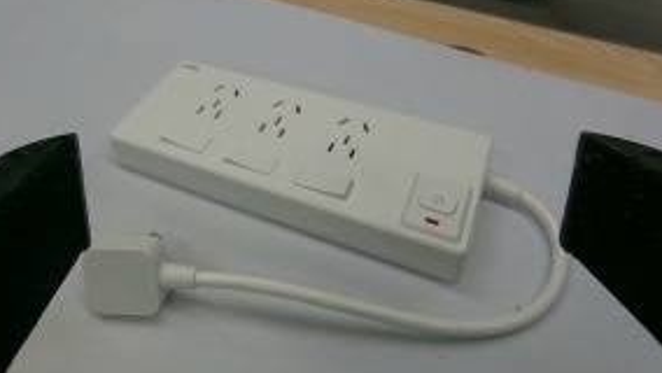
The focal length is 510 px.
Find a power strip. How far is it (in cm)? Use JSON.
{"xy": [353, 171], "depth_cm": 27.4}
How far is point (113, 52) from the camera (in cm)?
42.1
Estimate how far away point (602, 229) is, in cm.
8.6
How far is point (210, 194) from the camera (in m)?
0.295
